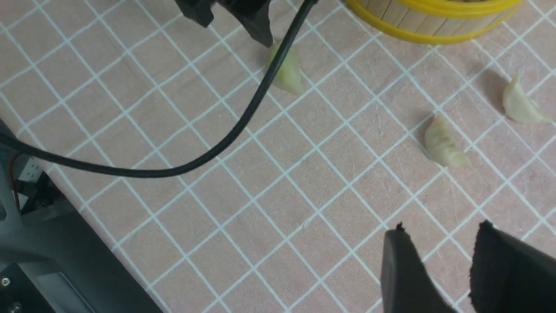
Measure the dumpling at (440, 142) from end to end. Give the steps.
Physical size: about 4.8 cm
Endpoints: (430, 124), (455, 167)
Size in pixels = sqrt((455 - 430)^2 + (167 - 124)^2) = 50 px
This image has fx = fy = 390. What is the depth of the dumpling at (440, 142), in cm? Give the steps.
Distance from the camera = focal length * physical size / size in pixels = 390 * 4.8 / 50 = 37.4 cm
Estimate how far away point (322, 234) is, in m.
0.373
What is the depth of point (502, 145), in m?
0.394
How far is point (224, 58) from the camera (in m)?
0.400
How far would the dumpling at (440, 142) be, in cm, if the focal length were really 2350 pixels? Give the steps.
Distance from the camera = focal length * physical size / size in pixels = 2350 * 4.8 / 50 = 225.6 cm
